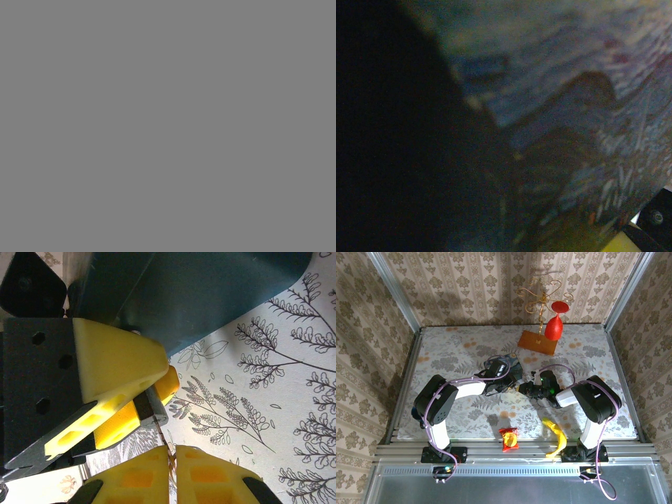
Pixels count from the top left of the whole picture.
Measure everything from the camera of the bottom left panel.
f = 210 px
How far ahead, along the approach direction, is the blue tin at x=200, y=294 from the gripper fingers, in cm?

~1.9 cm

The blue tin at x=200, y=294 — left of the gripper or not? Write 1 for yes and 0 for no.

0

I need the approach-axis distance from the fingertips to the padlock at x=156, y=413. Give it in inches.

~0.3 in

